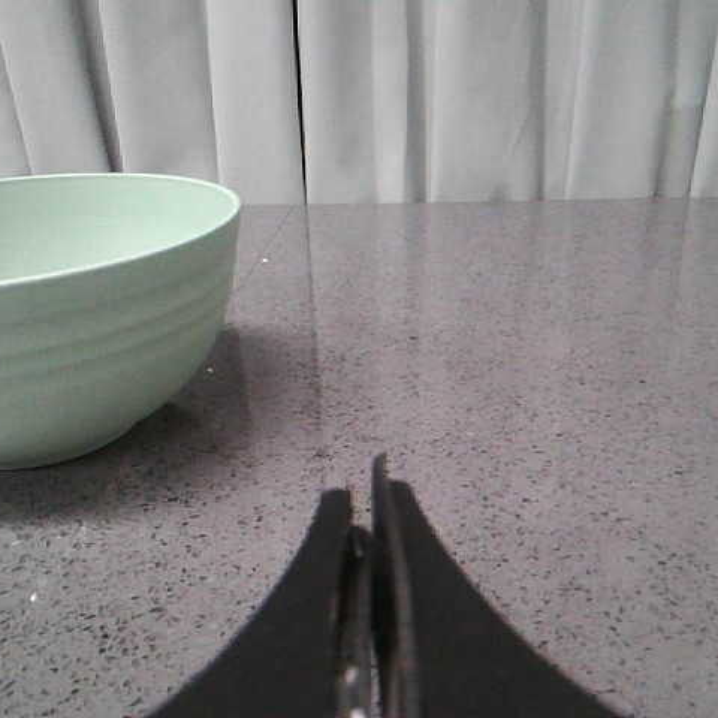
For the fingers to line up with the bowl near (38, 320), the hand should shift ten centimetres to the left.
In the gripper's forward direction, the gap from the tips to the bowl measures twelve centimetres.
